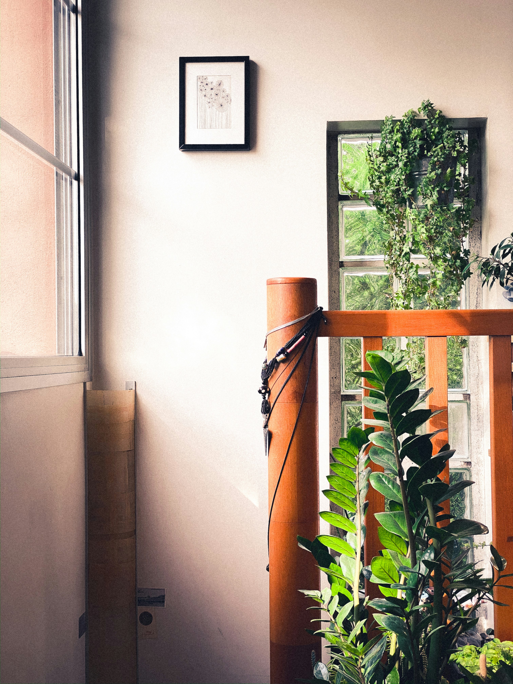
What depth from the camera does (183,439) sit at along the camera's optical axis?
1825 millimetres

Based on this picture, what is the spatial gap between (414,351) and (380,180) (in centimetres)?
65

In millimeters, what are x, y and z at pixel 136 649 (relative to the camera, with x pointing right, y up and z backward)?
(-449, -1151, -1774)

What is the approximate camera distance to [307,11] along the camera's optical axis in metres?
1.77

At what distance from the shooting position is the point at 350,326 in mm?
1037

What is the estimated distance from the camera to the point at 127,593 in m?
1.75

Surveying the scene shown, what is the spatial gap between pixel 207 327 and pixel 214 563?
89 centimetres

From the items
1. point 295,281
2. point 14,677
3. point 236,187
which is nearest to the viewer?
point 295,281

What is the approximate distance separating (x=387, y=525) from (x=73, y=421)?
4.20 feet

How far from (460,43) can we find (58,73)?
4.78 ft

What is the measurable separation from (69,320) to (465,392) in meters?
1.56

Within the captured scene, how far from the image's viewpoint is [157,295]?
1.83 meters

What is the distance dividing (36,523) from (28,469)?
0.18 metres

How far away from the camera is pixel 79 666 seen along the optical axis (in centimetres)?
168

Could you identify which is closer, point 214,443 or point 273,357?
point 273,357

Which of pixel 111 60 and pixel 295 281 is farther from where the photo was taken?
pixel 111 60

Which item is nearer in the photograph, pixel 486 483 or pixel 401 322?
pixel 401 322

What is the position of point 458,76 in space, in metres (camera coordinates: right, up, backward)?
(0.75, 0.98, -1.76)

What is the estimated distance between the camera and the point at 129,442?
1784 millimetres

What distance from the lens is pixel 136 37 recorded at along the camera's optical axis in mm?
1808

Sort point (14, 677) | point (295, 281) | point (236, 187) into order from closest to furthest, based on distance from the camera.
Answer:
1. point (295, 281)
2. point (14, 677)
3. point (236, 187)

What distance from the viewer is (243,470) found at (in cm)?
181

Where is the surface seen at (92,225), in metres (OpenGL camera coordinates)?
(-0.64, 0.45, -1.84)
